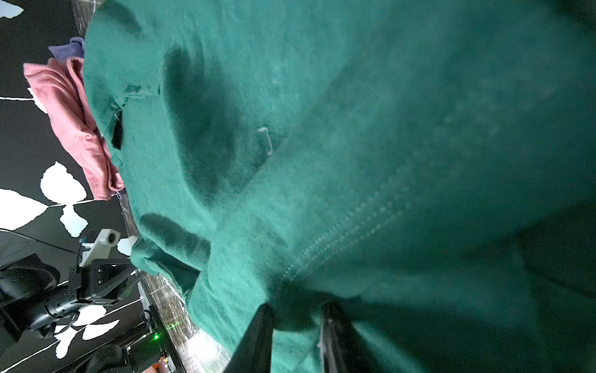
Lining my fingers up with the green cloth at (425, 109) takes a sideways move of 0.031 metres right.
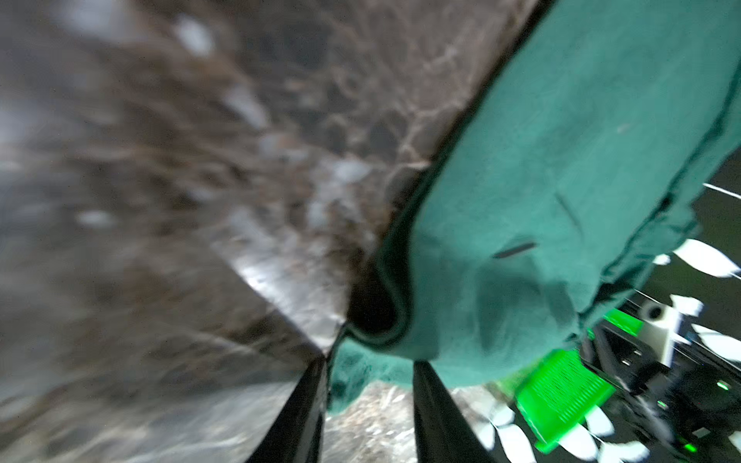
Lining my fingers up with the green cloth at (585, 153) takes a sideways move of 0.079 metres right.
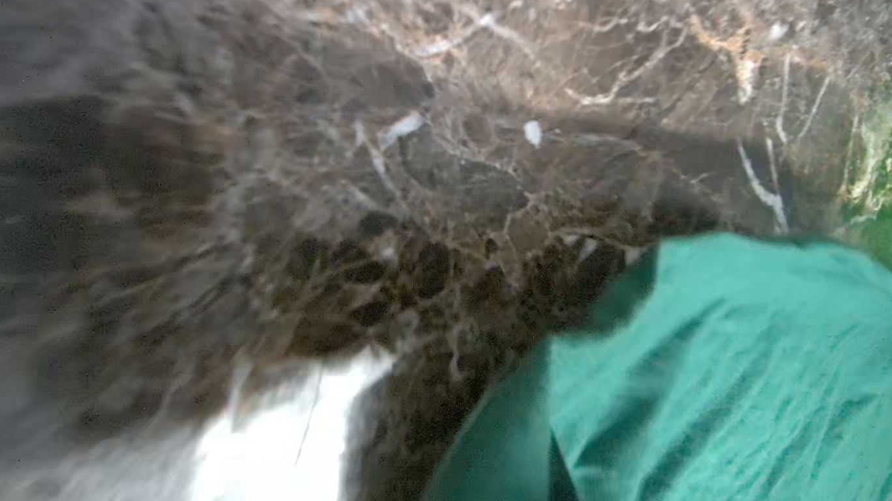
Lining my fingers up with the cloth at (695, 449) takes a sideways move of 0.081 metres right.
